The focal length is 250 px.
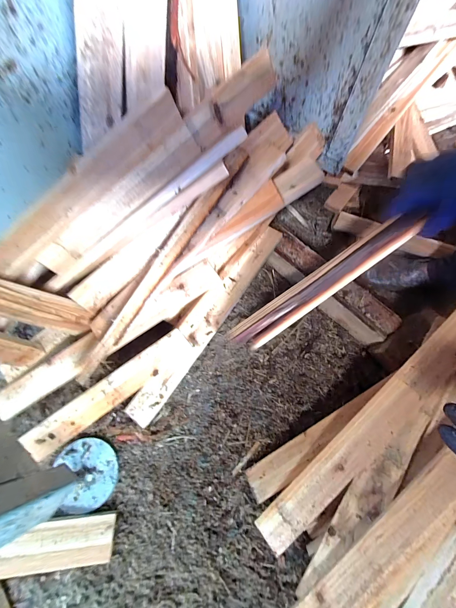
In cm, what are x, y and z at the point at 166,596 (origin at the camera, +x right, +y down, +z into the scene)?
(-9.6, 45.8, 39.0)

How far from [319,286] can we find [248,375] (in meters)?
0.233

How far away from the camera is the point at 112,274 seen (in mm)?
456

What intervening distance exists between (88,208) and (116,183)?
0.194 feet

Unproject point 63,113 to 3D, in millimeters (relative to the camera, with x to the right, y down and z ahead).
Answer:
(-247, -287, 373)

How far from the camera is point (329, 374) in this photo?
527 millimetres

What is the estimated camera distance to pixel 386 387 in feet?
1.335

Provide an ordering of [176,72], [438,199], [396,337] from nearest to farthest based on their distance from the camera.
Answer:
[438,199] < [176,72] < [396,337]

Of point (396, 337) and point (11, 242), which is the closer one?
point (11, 242)

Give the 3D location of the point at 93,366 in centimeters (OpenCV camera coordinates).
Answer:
(-22.8, 10.7, 42.4)

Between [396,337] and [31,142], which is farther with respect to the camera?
[396,337]

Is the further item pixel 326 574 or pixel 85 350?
pixel 85 350

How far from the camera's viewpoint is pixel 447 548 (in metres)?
0.336

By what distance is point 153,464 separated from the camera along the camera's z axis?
0.457 meters

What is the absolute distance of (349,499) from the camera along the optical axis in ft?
1.267

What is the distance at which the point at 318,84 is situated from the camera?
47.2 cm

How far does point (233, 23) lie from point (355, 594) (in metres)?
0.918

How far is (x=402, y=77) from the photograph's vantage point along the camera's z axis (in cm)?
54.1

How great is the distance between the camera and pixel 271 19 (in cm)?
44.4

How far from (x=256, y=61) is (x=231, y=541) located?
30.53 inches

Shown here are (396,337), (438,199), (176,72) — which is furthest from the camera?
(396,337)

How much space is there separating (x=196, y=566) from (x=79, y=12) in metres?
0.778

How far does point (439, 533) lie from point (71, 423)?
1.855 feet
